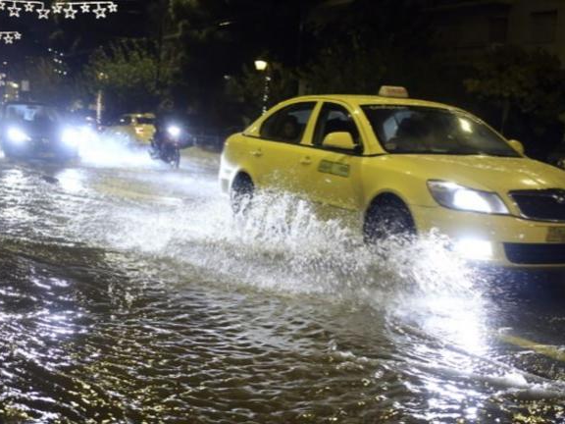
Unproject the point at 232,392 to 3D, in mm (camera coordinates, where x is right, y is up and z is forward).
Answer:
(-246, -894, 4192)

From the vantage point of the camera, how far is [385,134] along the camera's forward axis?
775cm

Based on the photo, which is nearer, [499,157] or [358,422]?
[358,422]

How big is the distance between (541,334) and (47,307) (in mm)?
3297

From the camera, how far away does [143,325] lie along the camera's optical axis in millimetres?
5326

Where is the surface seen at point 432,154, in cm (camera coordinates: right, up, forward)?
(132, 51, 743)

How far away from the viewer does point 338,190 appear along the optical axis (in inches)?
302

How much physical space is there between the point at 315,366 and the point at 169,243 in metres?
3.94

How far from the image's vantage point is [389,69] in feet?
103

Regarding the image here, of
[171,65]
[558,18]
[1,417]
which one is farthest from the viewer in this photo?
[171,65]

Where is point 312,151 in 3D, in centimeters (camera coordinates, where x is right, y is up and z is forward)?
(29, 59, 821)

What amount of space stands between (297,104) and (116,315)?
13.6ft

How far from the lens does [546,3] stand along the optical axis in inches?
1330

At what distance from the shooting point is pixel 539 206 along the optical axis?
6605mm

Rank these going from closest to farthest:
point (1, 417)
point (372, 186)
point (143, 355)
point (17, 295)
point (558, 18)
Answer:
point (1, 417) → point (143, 355) → point (17, 295) → point (372, 186) → point (558, 18)

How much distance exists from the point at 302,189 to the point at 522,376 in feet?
12.9

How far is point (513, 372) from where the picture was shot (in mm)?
4673

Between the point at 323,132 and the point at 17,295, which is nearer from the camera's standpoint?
the point at 17,295

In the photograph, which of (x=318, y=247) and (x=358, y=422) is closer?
(x=358, y=422)

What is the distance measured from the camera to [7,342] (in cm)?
479

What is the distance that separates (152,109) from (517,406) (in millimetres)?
46265

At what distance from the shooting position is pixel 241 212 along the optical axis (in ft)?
30.6

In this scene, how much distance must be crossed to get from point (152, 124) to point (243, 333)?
2446 cm
